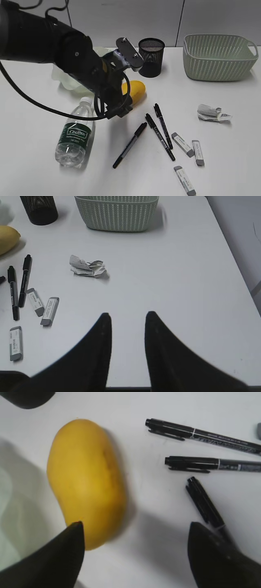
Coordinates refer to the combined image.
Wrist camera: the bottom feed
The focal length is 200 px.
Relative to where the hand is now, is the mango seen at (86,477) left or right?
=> left
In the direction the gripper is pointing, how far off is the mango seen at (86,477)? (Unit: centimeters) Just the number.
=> 5.4
